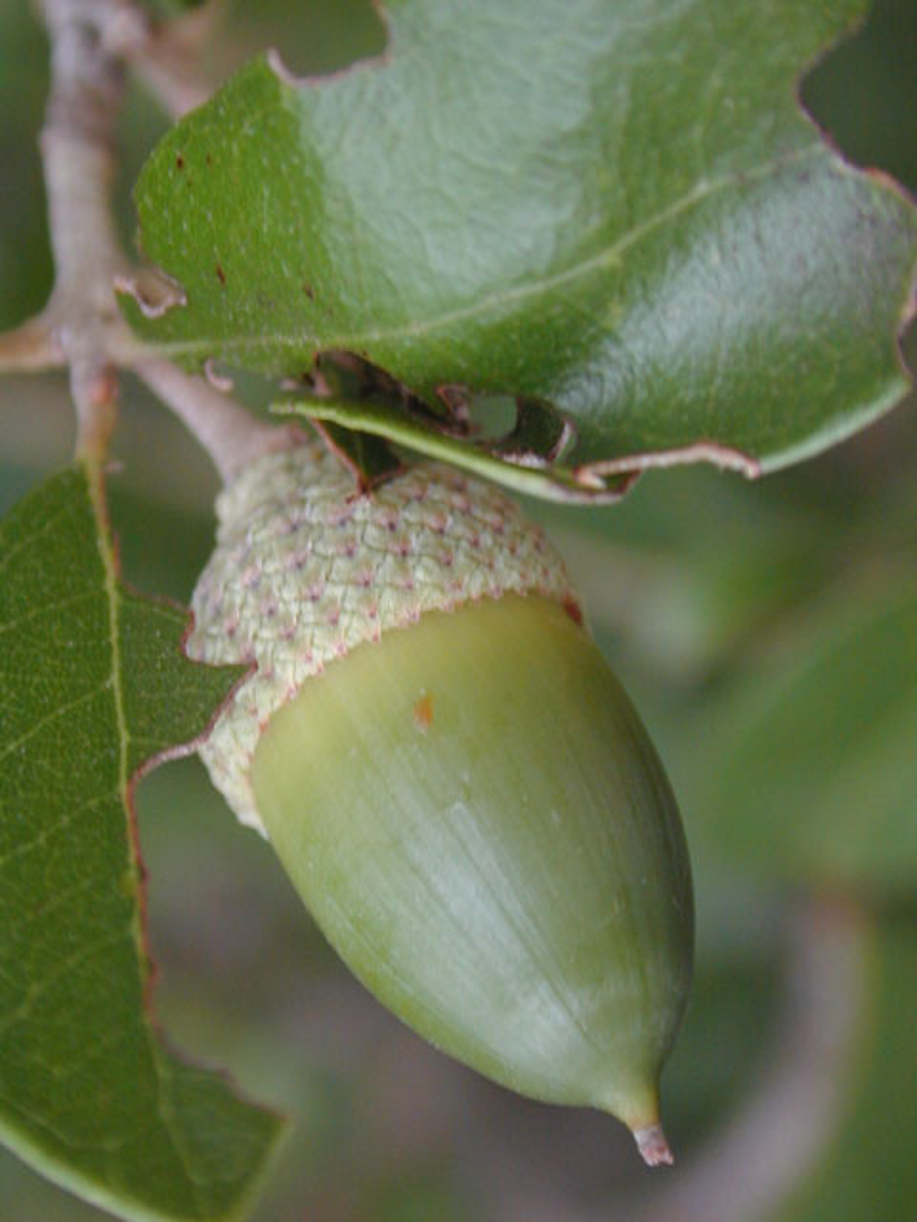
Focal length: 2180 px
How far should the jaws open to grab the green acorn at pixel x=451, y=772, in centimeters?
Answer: 1.4 cm
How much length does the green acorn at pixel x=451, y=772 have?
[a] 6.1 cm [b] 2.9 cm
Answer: b
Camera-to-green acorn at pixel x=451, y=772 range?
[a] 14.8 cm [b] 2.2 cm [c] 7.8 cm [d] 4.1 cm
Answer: c
